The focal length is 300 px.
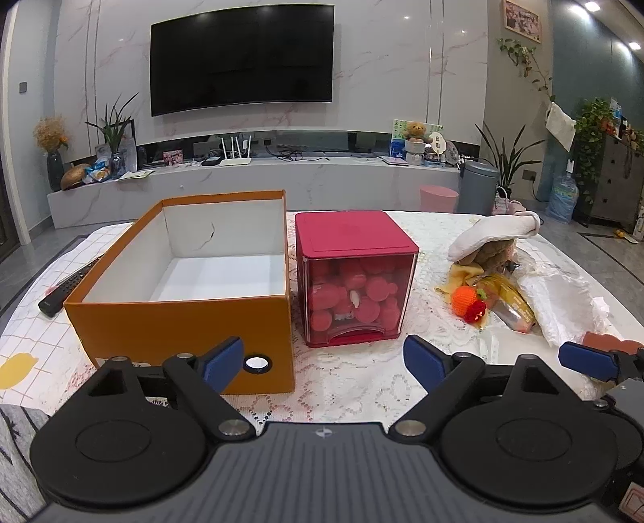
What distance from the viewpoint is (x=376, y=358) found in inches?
12.74

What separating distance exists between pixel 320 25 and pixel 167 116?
113.8 centimetres

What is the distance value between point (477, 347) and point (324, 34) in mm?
1837

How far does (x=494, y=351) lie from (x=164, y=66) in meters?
2.098

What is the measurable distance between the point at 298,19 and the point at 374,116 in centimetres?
81.7

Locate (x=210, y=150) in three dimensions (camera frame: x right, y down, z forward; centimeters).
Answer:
(-74.5, -79.7, 178.3)

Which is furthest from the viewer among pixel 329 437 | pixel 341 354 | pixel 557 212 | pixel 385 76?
pixel 557 212

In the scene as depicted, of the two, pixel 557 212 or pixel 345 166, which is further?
pixel 557 212

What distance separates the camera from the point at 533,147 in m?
1.891

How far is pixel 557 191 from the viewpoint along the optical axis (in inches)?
77.23

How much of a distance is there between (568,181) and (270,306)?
2.812 m

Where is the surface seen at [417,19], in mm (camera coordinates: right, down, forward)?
(622, -1666, 1402)

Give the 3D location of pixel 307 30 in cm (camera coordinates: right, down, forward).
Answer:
(-9.7, -141.9, 136.0)

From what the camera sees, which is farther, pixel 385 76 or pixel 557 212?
pixel 557 212

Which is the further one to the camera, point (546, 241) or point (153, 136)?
point (153, 136)

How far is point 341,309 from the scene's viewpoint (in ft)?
1.043

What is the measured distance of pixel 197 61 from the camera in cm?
138.3

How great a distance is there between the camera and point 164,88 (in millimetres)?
1438

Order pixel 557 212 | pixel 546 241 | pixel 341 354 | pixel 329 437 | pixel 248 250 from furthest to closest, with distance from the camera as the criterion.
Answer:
1. pixel 557 212
2. pixel 546 241
3. pixel 248 250
4. pixel 341 354
5. pixel 329 437

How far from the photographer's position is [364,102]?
1713 mm

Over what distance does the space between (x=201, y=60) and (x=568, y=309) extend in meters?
2.024

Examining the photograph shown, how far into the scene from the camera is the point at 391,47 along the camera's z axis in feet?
4.975

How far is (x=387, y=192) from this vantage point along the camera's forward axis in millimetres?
1797
